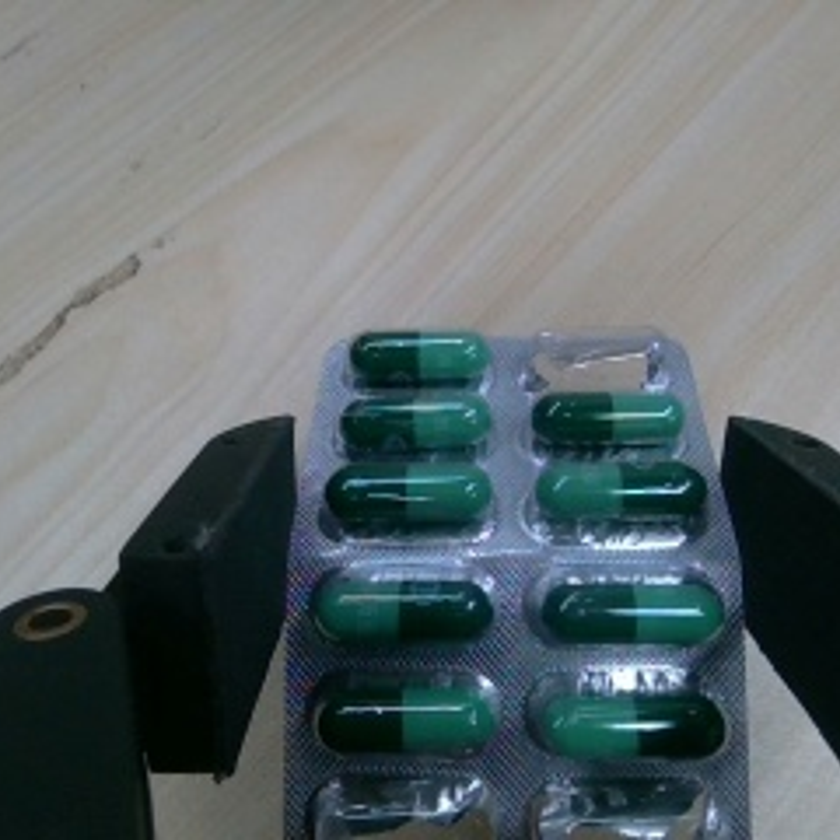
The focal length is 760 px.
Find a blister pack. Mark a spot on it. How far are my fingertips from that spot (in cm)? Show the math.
Where the fingertips would meet: at (505, 470), depth ≈ 11.4 cm
Blister pack: at (516, 621), depth ≈ 8.3 cm
Ahead = object depth - fingertip depth = 8.3 - 11.4 = -3.1 cm
Right of the fingertips ≈ -0.1 cm
Down from the fingertips ≈ 1.4 cm
Total distance = √(ahead² + right² + down²) = √((-3.1)² + (-0.1)² + 1.4²) = 3.4 cm
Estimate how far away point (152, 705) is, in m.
0.069
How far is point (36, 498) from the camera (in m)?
0.154
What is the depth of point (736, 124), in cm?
18.5
